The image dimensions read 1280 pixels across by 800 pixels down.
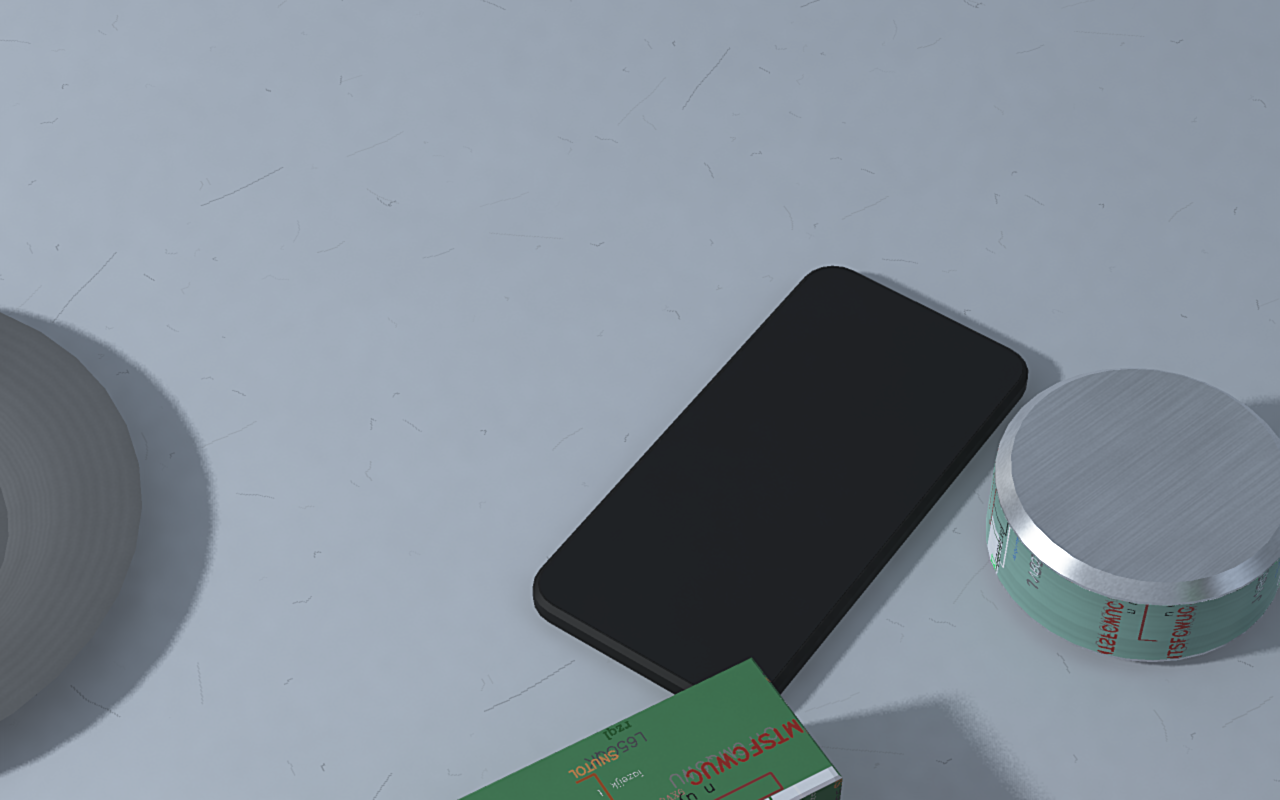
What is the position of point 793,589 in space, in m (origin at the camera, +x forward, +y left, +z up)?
(0.847, -0.043, -0.053)

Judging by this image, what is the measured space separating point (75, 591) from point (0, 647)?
1.02 inches

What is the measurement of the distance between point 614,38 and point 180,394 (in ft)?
0.669

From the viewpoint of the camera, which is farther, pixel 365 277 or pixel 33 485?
pixel 365 277

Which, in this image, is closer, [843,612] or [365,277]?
[843,612]

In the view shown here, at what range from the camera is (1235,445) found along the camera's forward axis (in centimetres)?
84.8

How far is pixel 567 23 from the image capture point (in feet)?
3.317

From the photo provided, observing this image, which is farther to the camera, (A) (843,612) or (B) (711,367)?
(B) (711,367)

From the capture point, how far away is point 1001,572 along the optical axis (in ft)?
2.791

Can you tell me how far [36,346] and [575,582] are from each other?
18.1cm

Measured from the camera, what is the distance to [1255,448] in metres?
0.847

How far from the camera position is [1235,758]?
82.1cm

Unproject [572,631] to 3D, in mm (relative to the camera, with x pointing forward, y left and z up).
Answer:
(842, 19, -65)

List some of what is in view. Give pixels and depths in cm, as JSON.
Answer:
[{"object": "can", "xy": [1137, 514], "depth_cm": 83.1}]

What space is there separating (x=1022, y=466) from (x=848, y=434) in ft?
0.205

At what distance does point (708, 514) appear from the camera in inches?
34.01

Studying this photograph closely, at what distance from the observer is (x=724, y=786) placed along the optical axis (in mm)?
769

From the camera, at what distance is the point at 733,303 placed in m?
0.929
